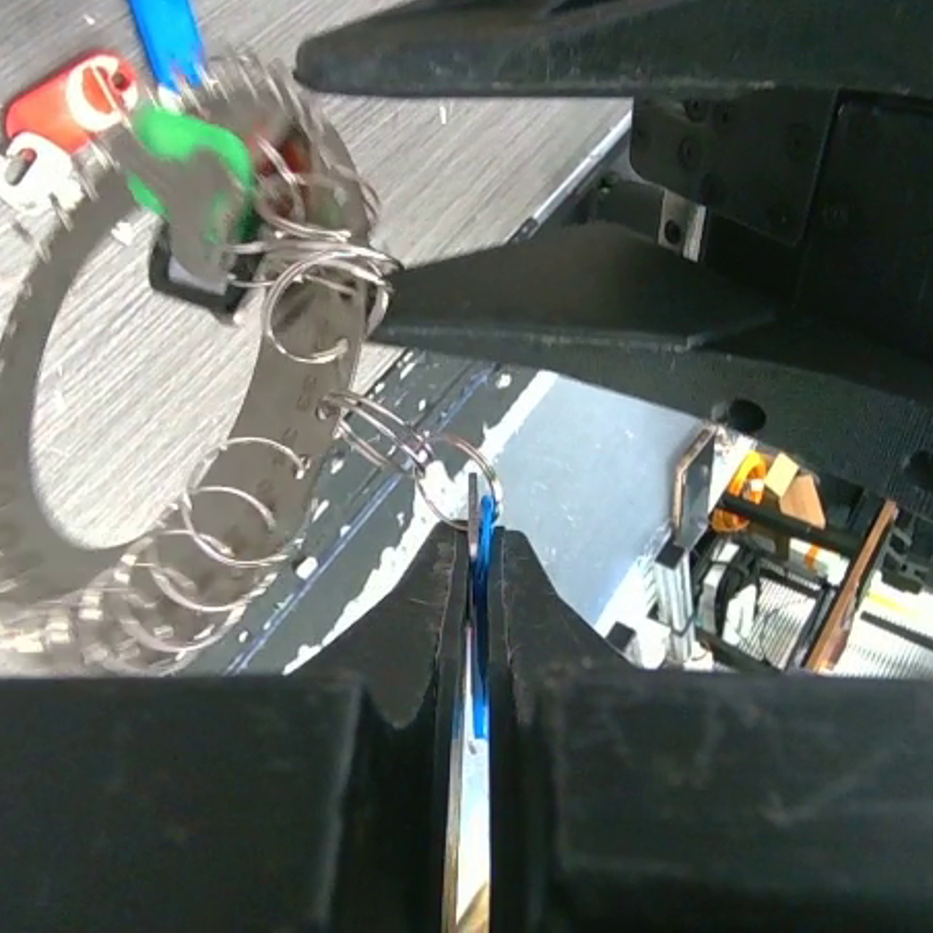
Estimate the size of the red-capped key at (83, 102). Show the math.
Physical size ≈ 4.2 cm
Opposite edges: (31, 133), (134, 72)
Size in pixels = √((134 − 31)² + (133 − 72)²) = 120 px
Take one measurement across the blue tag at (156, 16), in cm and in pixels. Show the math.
Physical size ≈ 2.0 cm
Opposite edges: (137, 23), (190, 5)
Size in pixels = √((190 − 137)² + (23 − 5)²) = 56 px
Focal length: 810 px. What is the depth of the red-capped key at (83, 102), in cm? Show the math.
Depth = focal length × physical size ÷ size in pixels = 810 × 4.2 ÷ 120 = 28.4 cm
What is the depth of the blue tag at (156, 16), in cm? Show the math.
Depth = focal length × physical size ÷ size in pixels = 810 × 2.0 ÷ 56 = 28.9 cm
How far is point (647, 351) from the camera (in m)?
0.145
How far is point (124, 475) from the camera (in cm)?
33.6
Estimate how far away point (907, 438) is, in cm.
13.6
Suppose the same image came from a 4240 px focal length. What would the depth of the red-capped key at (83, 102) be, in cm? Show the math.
Depth = focal length × physical size ÷ size in pixels = 4240 × 4.2 ÷ 120 = 148.4 cm
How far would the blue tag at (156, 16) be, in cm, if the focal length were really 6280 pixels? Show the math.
Depth = focal length × physical size ÷ size in pixels = 6280 × 2.0 ÷ 56 = 224.3 cm
